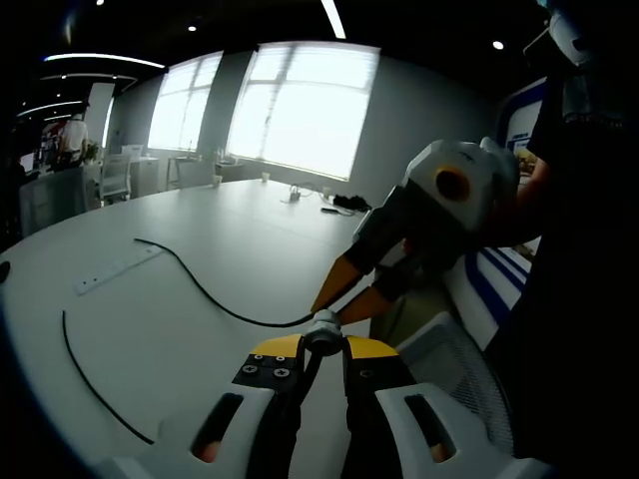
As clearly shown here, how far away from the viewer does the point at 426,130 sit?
197.4 centimetres

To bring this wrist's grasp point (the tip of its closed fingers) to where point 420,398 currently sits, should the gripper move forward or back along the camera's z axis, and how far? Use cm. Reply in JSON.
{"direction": "back", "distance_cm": 6.5}

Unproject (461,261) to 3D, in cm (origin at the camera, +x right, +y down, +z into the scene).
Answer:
(157.0, 22.7, 201.6)

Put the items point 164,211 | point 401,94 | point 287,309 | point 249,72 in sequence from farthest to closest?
point 249,72
point 401,94
point 164,211
point 287,309

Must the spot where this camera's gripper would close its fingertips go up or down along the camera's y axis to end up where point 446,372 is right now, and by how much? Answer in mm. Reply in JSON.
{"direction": "down", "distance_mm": 118}

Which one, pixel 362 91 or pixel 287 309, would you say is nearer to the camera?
pixel 287 309

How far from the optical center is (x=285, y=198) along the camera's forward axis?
4.621 feet

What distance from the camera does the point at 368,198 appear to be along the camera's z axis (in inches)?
95.22

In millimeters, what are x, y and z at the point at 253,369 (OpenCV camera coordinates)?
(-28, 52, 71)

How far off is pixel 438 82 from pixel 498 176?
9.129 feet

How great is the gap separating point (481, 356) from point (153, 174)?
4103 mm

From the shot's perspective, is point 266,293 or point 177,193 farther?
point 177,193

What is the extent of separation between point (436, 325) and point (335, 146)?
99.22 inches

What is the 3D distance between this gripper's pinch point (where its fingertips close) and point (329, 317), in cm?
1.5

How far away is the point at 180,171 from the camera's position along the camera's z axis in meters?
1.155

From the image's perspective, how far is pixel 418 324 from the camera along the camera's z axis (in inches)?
65.75

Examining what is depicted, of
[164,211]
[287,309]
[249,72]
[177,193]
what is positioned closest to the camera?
[287,309]

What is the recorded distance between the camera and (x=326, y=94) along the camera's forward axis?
7.276 ft

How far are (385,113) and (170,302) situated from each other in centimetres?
258.5

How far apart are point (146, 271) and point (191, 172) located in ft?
3.927

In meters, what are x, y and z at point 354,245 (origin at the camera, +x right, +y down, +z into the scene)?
(0.025, 0.003, 0.166)

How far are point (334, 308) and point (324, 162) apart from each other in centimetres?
236.4

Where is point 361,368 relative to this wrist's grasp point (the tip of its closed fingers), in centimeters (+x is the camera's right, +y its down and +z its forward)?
(1.3, -0.6, -4.0)

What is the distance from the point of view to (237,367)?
0.262 m

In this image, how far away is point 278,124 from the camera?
98.89 inches

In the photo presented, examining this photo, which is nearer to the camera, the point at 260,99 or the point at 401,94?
the point at 401,94

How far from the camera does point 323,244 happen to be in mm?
801
